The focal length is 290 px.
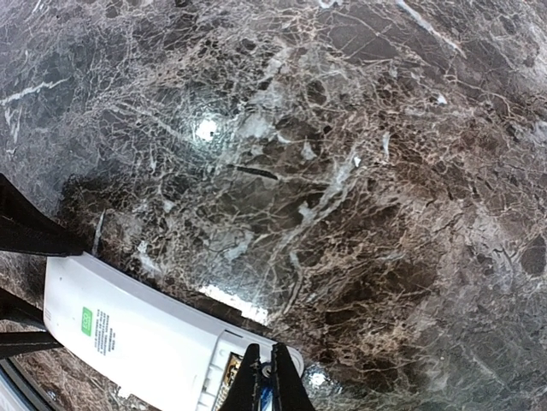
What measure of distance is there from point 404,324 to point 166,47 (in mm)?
168

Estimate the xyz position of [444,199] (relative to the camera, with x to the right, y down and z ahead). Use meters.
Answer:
(0.069, -0.003, 0.099)

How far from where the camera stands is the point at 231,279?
0.12 m

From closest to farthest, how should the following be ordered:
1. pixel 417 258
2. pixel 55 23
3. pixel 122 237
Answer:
pixel 417 258
pixel 122 237
pixel 55 23

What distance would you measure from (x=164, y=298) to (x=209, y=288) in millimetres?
21

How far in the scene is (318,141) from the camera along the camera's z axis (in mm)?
111

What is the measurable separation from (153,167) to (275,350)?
95mm

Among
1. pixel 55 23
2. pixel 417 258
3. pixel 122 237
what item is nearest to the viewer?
pixel 417 258

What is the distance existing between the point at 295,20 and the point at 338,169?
2.75 inches

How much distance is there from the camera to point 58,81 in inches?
5.92

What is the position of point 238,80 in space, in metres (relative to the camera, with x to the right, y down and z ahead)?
(-0.012, -0.055, 0.119)

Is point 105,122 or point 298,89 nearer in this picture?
point 298,89

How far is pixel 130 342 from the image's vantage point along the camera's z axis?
11.2cm

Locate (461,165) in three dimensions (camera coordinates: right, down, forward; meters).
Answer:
(0.077, -0.016, 0.097)

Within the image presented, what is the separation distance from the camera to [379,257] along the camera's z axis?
10.5cm

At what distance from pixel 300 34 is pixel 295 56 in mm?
11

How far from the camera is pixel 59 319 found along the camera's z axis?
0.12 meters

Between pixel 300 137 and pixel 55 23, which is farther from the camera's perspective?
pixel 55 23

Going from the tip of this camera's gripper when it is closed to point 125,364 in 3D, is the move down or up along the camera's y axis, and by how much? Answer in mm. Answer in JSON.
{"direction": "down", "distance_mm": 22}

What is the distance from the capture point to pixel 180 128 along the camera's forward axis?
0.411 ft

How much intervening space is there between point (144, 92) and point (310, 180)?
9.3 cm

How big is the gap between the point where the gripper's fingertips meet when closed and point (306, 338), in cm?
2.4

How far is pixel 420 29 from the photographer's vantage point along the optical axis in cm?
9.9

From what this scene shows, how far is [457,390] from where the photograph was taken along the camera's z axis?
0.09m

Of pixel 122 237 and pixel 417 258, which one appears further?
pixel 122 237

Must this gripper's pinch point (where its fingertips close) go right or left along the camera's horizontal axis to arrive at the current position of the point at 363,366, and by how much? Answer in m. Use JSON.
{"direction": "right", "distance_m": 0.041}

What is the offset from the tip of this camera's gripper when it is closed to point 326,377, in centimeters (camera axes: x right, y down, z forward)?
(2.6, 2.1, 1.6)
